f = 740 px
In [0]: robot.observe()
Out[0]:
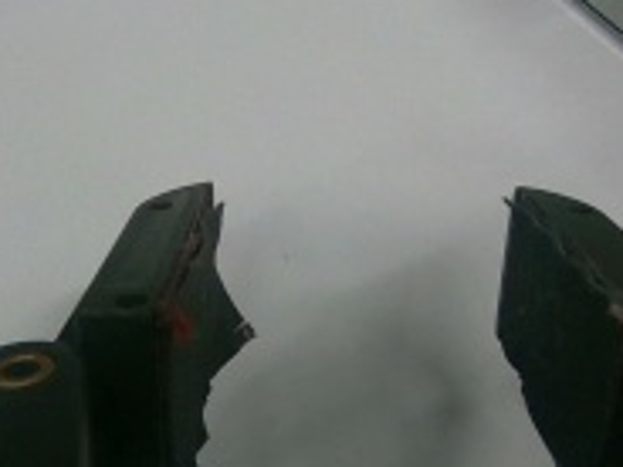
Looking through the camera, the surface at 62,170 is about fourteen centimetres away.
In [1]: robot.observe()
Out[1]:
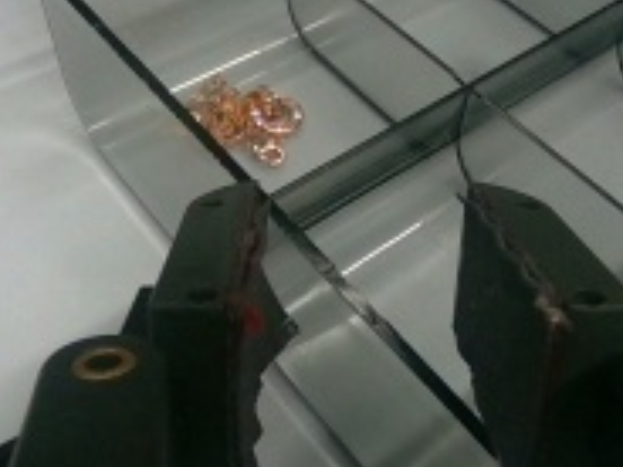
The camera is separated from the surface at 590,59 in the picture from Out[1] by eighteen centimetres.
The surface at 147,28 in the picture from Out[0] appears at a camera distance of seventeen centimetres.
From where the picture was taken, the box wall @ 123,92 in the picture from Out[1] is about thirteen centimetres away.
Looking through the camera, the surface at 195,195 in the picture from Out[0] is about ten centimetres away.
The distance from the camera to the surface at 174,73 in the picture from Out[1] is eighteen centimetres.
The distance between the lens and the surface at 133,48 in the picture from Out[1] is sixteen centimetres.
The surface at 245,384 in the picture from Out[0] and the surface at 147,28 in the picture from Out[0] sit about nine centimetres from each other.
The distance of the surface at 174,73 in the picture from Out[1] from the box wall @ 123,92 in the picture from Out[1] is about five centimetres.
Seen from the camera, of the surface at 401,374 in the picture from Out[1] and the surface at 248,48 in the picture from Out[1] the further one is the surface at 248,48 in the picture from Out[1].
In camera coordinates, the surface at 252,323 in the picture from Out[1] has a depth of eight centimetres.
